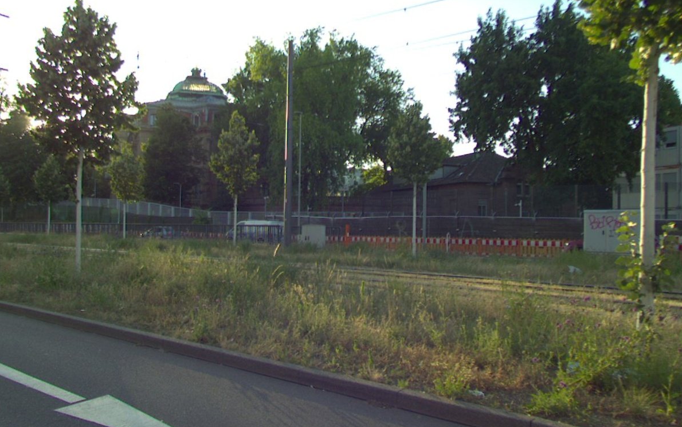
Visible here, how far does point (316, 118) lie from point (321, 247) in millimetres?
33295

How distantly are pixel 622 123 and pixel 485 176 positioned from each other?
3012 centimetres

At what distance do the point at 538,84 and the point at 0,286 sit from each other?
34147 millimetres

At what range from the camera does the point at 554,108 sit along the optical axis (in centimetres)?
4305

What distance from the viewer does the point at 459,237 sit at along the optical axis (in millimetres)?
33630

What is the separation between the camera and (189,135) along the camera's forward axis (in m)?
77.5

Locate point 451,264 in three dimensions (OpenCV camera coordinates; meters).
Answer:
(3.57, 1.63, 19.38)

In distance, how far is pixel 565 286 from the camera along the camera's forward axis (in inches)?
583

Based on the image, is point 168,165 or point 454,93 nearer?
point 454,93

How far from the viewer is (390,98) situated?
77614 millimetres

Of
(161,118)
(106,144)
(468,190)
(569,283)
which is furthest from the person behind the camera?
(161,118)

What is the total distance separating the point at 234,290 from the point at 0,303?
393 cm

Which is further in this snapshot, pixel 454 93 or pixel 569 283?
pixel 454 93

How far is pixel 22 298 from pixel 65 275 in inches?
72.3

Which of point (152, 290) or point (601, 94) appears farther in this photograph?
point (601, 94)

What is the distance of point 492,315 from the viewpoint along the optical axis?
845cm

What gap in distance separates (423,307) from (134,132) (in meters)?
7.40

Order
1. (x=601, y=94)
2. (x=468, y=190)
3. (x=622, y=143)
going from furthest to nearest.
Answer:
1. (x=468, y=190)
2. (x=622, y=143)
3. (x=601, y=94)

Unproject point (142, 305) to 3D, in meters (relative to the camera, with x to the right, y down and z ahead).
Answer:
(-3.18, 1.43, 8.89)

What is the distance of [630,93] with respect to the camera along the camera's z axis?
35249 millimetres

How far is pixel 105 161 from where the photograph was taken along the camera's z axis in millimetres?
11943

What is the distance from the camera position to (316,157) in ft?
186

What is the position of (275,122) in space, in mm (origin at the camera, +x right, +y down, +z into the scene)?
(-7280, -9726, 62486)
